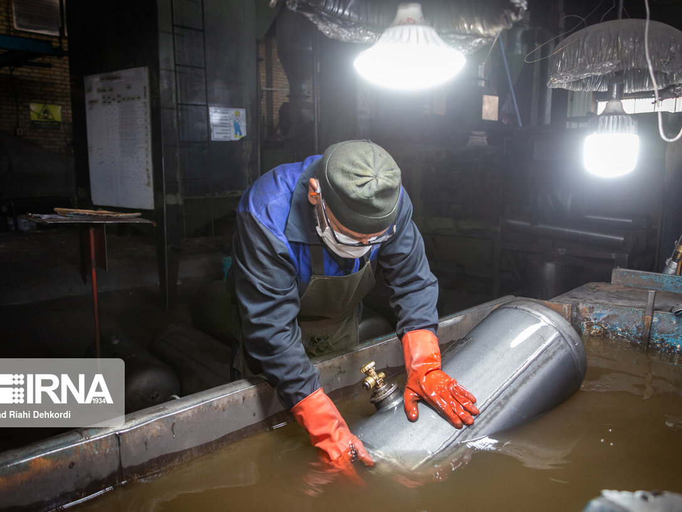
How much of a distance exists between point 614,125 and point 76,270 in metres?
6.63

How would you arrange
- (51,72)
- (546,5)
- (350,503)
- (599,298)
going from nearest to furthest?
(350,503)
(599,298)
(546,5)
(51,72)

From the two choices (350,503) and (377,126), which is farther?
(377,126)

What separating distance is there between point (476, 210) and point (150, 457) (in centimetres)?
470

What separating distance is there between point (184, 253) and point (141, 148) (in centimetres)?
139

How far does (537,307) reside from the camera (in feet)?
7.45

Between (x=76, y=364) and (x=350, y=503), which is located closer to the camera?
(x=350, y=503)

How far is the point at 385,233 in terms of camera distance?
197cm

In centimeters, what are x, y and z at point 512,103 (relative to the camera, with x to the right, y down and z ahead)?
(315, -279, 902)

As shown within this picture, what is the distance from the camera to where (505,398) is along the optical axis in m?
1.98

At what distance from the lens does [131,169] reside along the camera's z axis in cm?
648

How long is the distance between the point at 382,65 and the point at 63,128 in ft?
37.4

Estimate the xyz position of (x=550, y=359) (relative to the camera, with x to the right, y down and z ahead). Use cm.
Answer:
(89, 44, 209)

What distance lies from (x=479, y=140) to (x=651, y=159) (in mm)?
2167

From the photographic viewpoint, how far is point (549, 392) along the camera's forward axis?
6.85ft

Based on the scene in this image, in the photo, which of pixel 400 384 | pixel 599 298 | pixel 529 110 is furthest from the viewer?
pixel 529 110

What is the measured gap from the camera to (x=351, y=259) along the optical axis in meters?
2.15

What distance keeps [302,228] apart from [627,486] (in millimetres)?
1502

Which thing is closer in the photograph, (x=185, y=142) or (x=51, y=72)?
(x=185, y=142)

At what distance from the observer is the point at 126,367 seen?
3122 millimetres

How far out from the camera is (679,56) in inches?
103

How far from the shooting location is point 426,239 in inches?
249

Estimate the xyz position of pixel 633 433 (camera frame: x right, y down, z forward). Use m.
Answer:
(1.21, 0.73, 2.02)
